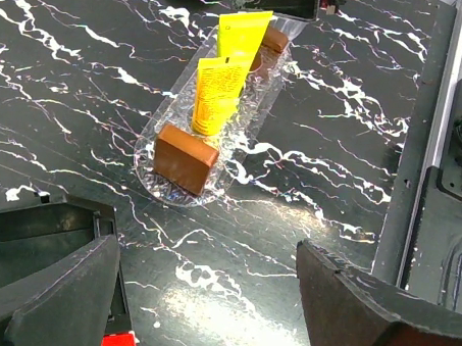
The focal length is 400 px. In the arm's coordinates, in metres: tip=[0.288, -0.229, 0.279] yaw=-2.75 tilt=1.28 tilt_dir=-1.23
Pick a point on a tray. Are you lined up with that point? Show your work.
Tray: at (150, 181)
Spot straight below the gripper: (161, 323)
Error right in the image: about -0.021 m
Error up in the image: about 0.149 m
Image right, in the arm's axes = (cos(yaw), sin(yaw)) = (cos(-2.75), sin(-2.75)) = (-0.924, -0.382)
Image up, in the arm's axes = (-sin(yaw), cos(yaw)) = (0.382, -0.924)
Move = error right * image right + error up * image up = -0.021 * (-0.924, -0.382) + 0.149 * (0.382, -0.924) = (0.076, -0.130) m
Target = tip + move = (0.288, -0.229) + (0.076, -0.130) = (0.364, -0.359) m
Distance to move = sqrt(0.076^2 + (-0.130)^2) = 0.151 m
Lined up (within 0.02 m)? 0.151 >= 0.02, so no
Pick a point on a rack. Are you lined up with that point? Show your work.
Rack: at (186, 157)
Spot straight below the gripper: (161, 323)
Error right in the image: about 0.011 m
Error up in the image: about 0.144 m
Image right, in the arm's axes = (cos(yaw), sin(yaw)) = (cos(-2.75), sin(-2.75)) = (-0.924, -0.382)
Image up, in the arm's axes = (-sin(yaw), cos(yaw)) = (0.382, -0.924)
Move = error right * image right + error up * image up = 0.011 * (-0.924, -0.382) + 0.144 * (0.382, -0.924) = (0.045, -0.137) m
Target = tip + move = (0.288, -0.229) + (0.045, -0.137) = (0.333, -0.366) m
Distance to move = sqrt(0.045^2 + (-0.137)^2) = 0.144 m
Lined up (within 0.02 m)? 0.144 >= 0.02, so no
